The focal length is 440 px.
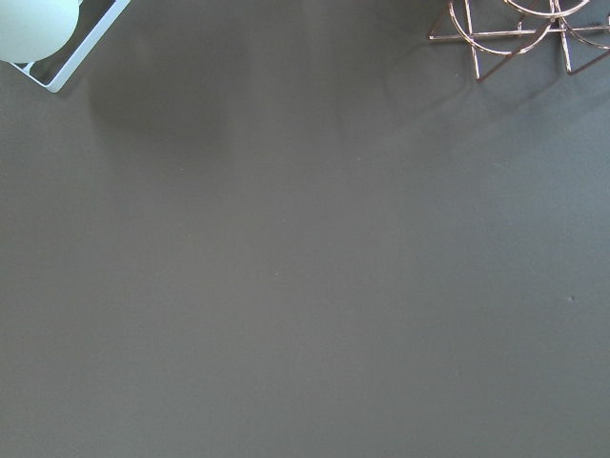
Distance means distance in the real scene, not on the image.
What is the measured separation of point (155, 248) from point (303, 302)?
13.6cm

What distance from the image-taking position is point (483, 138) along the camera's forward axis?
0.40 m

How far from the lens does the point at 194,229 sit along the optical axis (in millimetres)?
386

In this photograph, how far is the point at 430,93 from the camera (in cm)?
40.4

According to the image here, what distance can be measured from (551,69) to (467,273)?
20.7 cm

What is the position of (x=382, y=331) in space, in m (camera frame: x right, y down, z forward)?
(0.068, 0.088, 0.390)

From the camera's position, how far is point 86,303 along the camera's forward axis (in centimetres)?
37.8

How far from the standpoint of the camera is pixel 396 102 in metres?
0.40

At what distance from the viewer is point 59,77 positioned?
0.38 metres

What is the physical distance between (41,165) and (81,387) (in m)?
0.19

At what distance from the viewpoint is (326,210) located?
0.39m

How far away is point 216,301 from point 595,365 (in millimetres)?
344

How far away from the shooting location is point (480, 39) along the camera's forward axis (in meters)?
0.41

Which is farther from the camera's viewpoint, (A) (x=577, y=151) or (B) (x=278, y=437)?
(A) (x=577, y=151)

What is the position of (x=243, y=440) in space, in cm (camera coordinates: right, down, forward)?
(-5.3, 17.8, 37.9)

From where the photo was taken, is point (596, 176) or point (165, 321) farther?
point (596, 176)

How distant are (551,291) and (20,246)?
468 millimetres

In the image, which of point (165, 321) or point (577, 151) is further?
point (577, 151)

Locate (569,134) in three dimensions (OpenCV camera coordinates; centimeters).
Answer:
(24.4, -9.0, 40.9)

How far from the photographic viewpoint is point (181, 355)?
1.247 feet

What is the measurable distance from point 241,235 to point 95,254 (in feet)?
0.41
